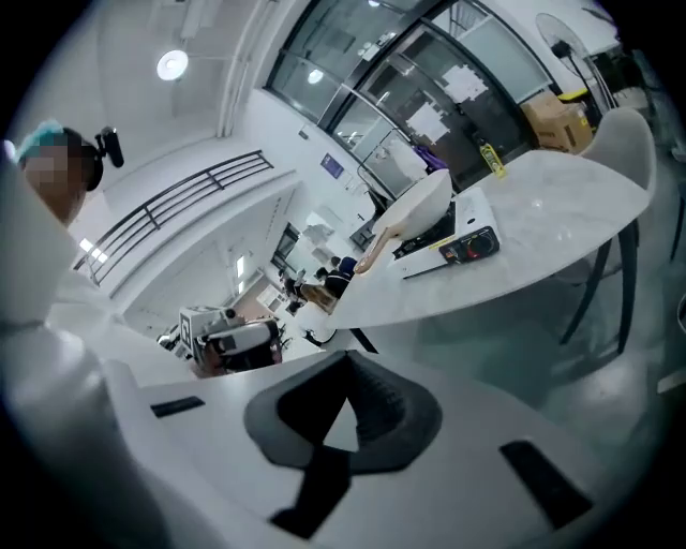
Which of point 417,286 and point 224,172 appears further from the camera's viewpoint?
point 224,172

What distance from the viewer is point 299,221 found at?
4067 mm

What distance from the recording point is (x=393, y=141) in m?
1.899

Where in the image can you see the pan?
(413, 209)

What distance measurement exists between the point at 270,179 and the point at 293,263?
292.5cm

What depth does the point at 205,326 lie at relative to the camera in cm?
19.5

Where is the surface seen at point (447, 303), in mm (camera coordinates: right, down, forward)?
(226, 69, 325)

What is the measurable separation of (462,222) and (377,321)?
0.366 m

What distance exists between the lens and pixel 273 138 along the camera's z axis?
8.709ft

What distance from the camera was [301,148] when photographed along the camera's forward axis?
2630 millimetres

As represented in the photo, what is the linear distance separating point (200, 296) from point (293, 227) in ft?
10.541

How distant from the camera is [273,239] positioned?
486.7cm

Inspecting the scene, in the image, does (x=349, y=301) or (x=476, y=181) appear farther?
(x=476, y=181)

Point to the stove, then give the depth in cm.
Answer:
(456, 249), 34.0 cm

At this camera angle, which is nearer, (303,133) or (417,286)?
(417,286)

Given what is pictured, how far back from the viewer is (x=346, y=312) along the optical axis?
711 mm

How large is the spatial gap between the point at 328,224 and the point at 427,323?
2.765m

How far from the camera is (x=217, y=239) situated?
8.347ft

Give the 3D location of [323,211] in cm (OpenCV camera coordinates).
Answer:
(-50.0, -132.7, 334.0)
